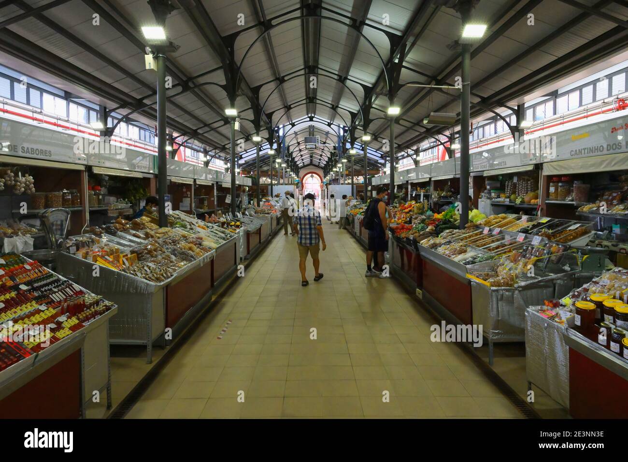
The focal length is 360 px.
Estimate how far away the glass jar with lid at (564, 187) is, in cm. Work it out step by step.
Edges: (565, 176), (563, 200)
Actual span ~ 32.2 cm
Span in the image = sqrt((565 - 563)**2 + (200 - 176)**2) = 24 px
Distance = focal length * actual span / span in the image = 360 * 32.2 / 24 = 483.0 cm
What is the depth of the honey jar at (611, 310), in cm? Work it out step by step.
Edges: (612, 298), (612, 324)
Actual span ~ 15.5 cm
Span in the image = 324 - 298 = 26 px
Distance = focal length * actual span / span in the image = 360 * 15.5 / 26 = 214.6 cm
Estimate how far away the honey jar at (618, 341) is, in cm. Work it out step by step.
Edges: (614, 327), (627, 358)
Actual span ~ 18.8 cm
Span in the image = sqrt((627 - 614)**2 + (358 - 327)**2) = 34 px
Distance = focal length * actual span / span in the image = 360 * 18.8 / 34 = 199.1 cm
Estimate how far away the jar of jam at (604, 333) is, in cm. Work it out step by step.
Edges: (606, 323), (602, 346)
Actual span ~ 13.6 cm
Span in the image = sqrt((606 - 602)**2 + (346 - 323)**2) = 23 px
Distance = focal length * actual span / span in the image = 360 * 13.6 / 23 = 212.9 cm
